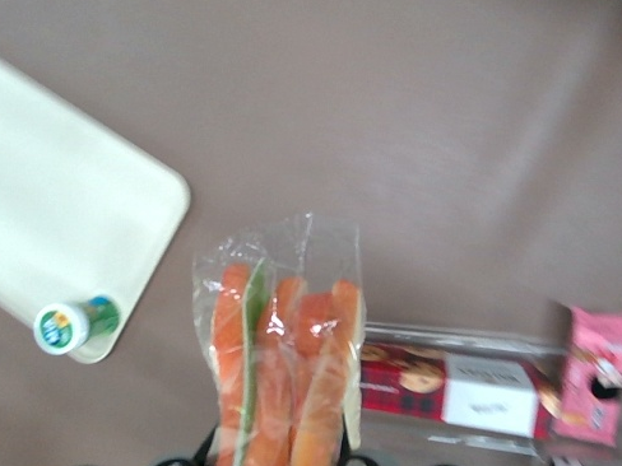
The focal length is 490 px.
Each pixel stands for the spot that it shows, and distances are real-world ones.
| the spot at (585, 141) / the spot at (125, 390) distance | 60.1 centimeters |
| the spot at (88, 273) → the spot at (14, 167) length | 16.9 centimeters |
| the spot at (133, 206) depth value | 59.9 centimeters |
| the spot at (585, 141) observed depth | 50.0 centimeters |
| the spot at (125, 390) depth from viewpoint | 61.0 centimeters |
